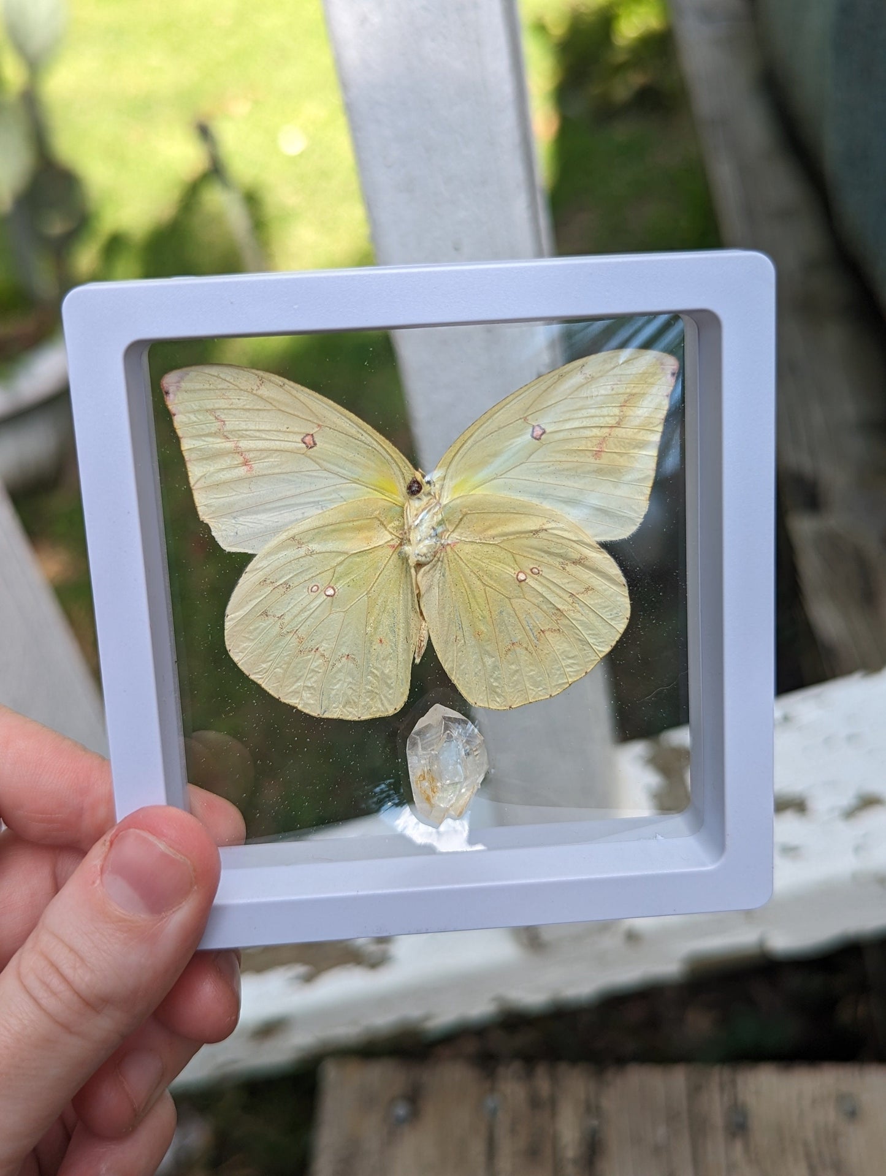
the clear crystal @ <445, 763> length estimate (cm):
2
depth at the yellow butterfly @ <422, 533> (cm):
19
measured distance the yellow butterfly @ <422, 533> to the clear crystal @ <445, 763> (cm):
4
